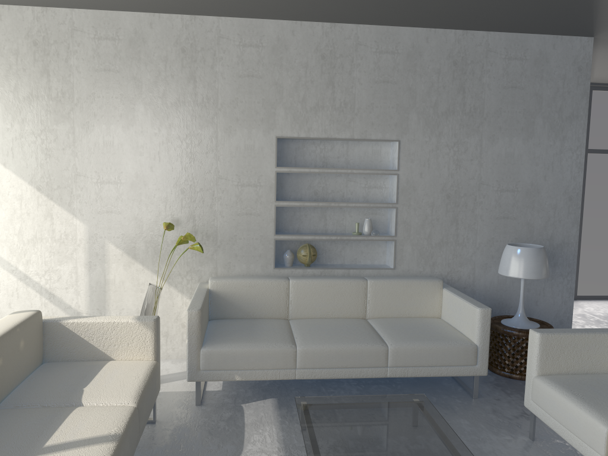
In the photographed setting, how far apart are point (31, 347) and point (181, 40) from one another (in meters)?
2.26

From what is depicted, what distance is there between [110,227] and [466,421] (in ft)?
8.85

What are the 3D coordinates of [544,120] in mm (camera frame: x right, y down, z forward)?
(1863, -829, 4073)

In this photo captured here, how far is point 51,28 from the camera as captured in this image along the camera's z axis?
11.9 feet

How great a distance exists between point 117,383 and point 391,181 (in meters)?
2.52

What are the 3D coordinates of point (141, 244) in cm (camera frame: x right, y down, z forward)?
(-119, 12, 384)

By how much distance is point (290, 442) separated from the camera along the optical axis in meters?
2.76

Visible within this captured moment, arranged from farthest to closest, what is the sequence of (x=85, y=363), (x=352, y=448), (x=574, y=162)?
1. (x=574, y=162)
2. (x=85, y=363)
3. (x=352, y=448)

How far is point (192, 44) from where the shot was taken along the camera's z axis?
3.73m

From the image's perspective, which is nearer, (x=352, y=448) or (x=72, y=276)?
(x=352, y=448)

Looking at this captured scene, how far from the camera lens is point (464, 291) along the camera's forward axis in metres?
4.14

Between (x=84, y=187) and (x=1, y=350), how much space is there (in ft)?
5.49

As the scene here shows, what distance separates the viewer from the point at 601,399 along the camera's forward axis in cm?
245

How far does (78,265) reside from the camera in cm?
380

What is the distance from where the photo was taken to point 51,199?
3.74 m

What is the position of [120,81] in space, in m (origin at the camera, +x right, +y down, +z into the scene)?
(-1.29, -1.03, 3.71)

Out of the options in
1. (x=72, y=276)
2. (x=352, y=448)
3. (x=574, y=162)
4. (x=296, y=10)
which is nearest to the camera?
(x=352, y=448)

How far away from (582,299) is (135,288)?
16.8 ft

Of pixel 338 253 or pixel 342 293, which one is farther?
pixel 338 253

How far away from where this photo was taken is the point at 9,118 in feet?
12.0

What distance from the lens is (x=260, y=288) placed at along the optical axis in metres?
3.72

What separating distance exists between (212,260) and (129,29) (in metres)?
1.74

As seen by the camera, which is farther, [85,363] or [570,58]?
[570,58]
